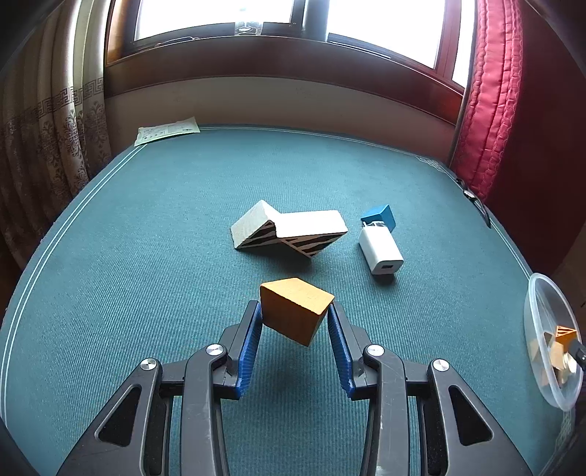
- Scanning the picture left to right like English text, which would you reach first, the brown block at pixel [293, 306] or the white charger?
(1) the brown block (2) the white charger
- (1) the brown block
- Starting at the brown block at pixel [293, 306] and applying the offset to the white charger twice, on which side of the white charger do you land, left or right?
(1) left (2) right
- (2) right
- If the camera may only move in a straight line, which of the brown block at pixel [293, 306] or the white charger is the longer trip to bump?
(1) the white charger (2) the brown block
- (1) the white charger
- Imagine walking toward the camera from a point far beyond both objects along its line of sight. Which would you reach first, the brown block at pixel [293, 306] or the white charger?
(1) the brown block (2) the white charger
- (2) the white charger
